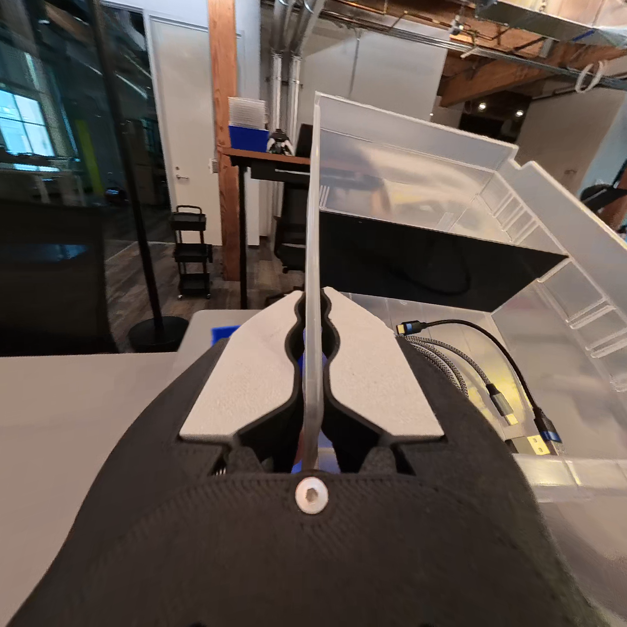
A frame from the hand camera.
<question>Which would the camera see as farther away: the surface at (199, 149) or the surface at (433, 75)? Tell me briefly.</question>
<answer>The more distant is the surface at (433, 75).</answer>
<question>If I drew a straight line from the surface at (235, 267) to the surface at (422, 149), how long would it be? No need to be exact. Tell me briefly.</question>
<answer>About 9 feet, straight-line.</answer>
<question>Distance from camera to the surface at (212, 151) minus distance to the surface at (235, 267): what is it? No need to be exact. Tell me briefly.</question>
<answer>Depth difference is 2 feet.</answer>
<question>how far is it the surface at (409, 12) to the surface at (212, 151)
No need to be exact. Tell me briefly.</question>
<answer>Straight line: 9 feet.</answer>
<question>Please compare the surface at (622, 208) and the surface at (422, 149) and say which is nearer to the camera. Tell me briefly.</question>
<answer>The surface at (422, 149) is the nearer one.</answer>
